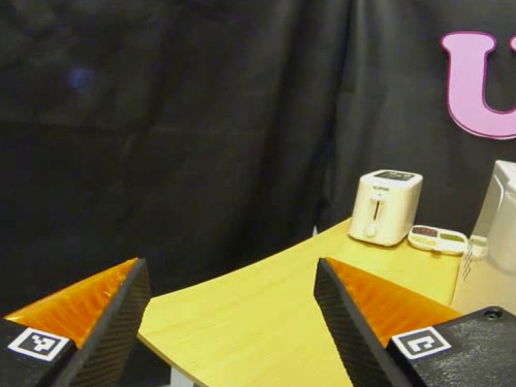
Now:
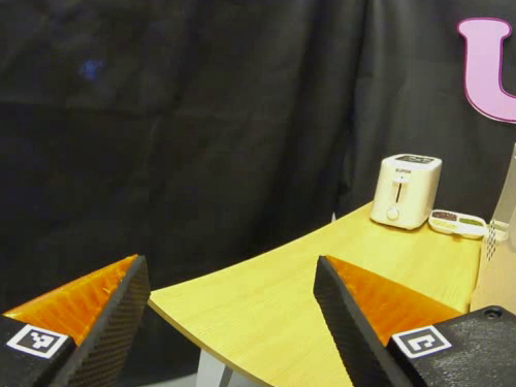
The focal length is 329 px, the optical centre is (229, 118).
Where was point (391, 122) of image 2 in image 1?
[373, 137]
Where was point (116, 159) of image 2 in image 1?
[90, 175]
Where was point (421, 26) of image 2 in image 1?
[405, 40]
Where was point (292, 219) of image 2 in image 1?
[271, 234]
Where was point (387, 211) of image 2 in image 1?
[365, 227]
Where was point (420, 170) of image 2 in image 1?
[398, 188]
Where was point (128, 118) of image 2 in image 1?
[102, 134]
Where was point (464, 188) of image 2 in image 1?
[446, 203]
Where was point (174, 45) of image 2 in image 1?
[150, 62]
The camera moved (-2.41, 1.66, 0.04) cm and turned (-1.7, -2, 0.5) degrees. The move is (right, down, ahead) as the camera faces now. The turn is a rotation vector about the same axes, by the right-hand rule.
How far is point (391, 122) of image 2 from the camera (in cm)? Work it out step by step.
Same point in image 1: (373, 137)
Lens distortion: too large to triangulate
Depth ~ 85.5 cm
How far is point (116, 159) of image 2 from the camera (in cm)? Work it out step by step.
Same point in image 1: (90, 175)
Lens distortion: too large to triangulate
Depth ~ 48.7 cm
